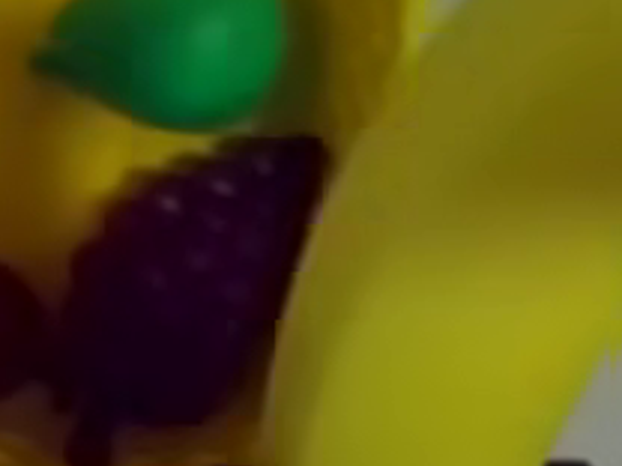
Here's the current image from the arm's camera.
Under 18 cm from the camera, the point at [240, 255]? No.
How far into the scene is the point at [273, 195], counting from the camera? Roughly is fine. Estimated at 38 cm.
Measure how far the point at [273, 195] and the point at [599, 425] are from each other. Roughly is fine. approx 16 cm
